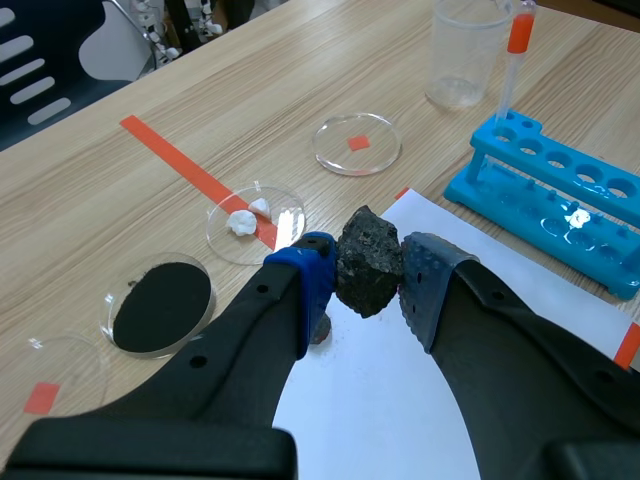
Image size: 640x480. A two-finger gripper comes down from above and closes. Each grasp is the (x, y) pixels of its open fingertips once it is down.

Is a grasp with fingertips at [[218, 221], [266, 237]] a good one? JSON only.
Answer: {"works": true}

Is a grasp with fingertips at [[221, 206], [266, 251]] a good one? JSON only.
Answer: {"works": true}

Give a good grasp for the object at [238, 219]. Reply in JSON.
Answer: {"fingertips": [[225, 212], [262, 244]]}

